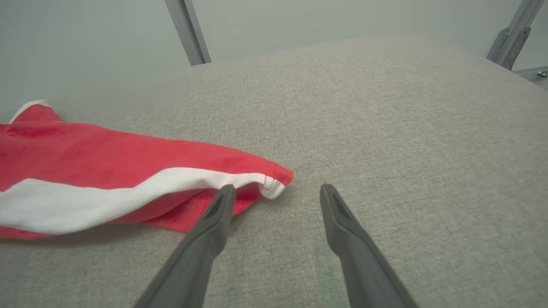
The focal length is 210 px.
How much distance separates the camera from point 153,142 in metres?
0.162

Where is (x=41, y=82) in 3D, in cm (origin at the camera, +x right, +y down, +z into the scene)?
(-73.0, -28.1, 62.8)

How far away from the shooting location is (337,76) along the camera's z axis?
9.71 inches

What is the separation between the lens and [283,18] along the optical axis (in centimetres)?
58.0

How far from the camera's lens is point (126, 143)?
0.525 ft

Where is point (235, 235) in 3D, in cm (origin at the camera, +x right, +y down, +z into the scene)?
(-2.4, 4.0, 13.3)

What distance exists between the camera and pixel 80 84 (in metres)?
0.650

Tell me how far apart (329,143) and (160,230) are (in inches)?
5.48

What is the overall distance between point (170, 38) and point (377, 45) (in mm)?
564

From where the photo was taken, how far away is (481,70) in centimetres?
23.3

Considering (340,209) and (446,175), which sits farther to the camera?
(446,175)

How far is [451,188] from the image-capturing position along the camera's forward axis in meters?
0.136

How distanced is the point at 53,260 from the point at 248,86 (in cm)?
23.2

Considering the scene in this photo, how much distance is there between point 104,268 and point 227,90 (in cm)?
20.4

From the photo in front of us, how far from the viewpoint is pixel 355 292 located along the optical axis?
0.065 m

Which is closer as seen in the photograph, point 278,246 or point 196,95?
point 278,246

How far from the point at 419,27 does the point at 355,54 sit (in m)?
0.543

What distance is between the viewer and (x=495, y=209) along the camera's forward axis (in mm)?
122

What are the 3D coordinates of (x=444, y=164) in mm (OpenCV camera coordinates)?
(122, -5, 149)

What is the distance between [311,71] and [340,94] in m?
0.066

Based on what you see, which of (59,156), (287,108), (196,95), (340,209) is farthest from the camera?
(196,95)

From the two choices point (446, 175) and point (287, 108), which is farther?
point (287, 108)

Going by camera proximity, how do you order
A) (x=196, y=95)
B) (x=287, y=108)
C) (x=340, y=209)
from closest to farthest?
1. (x=340, y=209)
2. (x=287, y=108)
3. (x=196, y=95)
